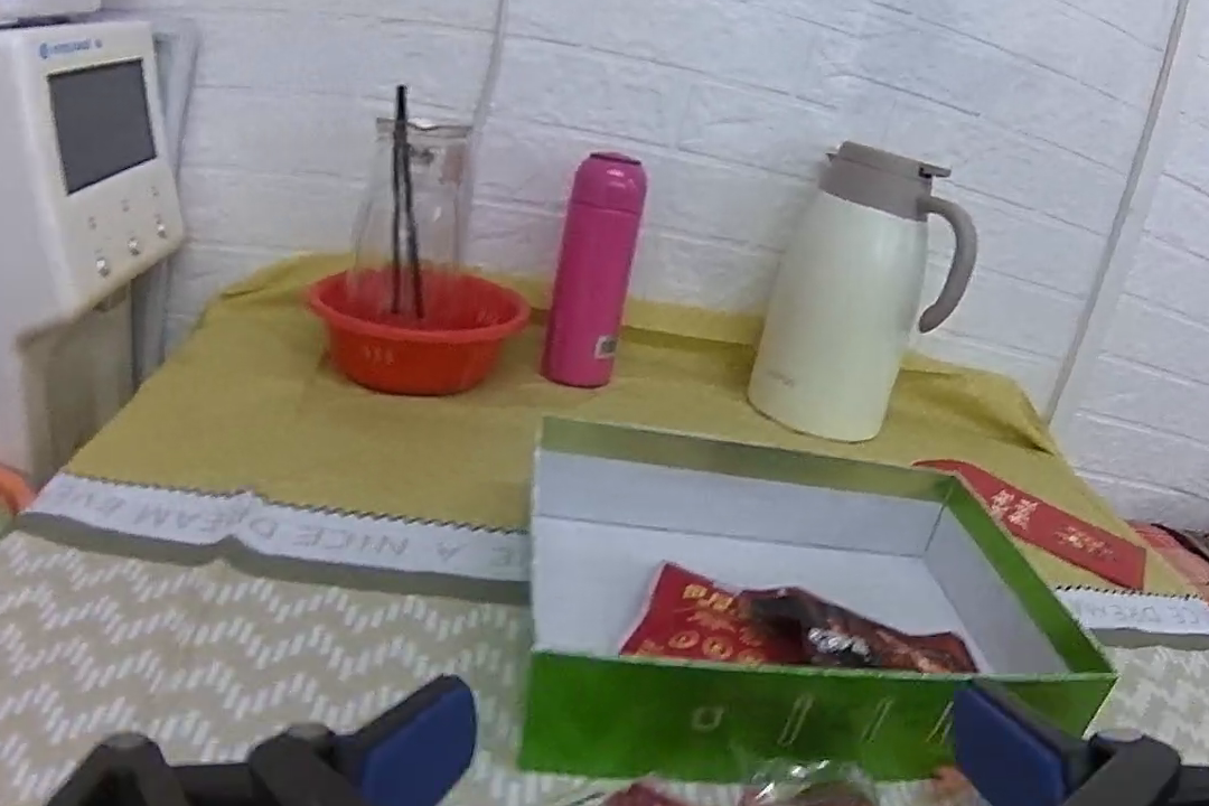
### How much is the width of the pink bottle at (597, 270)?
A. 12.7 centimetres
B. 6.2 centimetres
B. 6.2 centimetres

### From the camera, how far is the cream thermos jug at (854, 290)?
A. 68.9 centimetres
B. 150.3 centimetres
A. 68.9 centimetres

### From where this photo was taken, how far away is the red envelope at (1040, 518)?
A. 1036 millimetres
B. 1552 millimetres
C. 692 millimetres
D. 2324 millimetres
C. 692 millimetres

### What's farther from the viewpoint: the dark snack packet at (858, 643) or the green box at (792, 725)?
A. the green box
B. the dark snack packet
B. the dark snack packet

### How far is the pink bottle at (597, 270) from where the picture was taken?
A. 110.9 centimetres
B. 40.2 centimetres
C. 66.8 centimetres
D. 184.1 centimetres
C. 66.8 centimetres

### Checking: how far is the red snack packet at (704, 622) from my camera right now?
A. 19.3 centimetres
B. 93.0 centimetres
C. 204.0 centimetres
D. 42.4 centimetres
D. 42.4 centimetres

